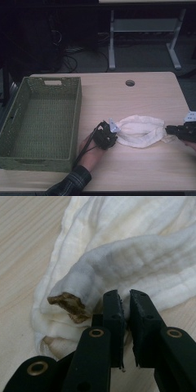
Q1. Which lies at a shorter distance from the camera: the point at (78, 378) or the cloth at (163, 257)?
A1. the point at (78, 378)

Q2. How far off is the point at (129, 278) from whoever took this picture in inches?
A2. 4.1 in

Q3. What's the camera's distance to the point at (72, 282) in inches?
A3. 3.2 in

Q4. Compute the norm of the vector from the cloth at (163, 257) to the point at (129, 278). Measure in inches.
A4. 0.9 in

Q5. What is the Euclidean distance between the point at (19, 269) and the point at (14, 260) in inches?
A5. 0.4 in

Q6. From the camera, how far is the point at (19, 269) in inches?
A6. 5.6 in

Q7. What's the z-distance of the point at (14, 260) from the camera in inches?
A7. 5.8 in

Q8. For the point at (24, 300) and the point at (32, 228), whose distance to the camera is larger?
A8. the point at (32, 228)

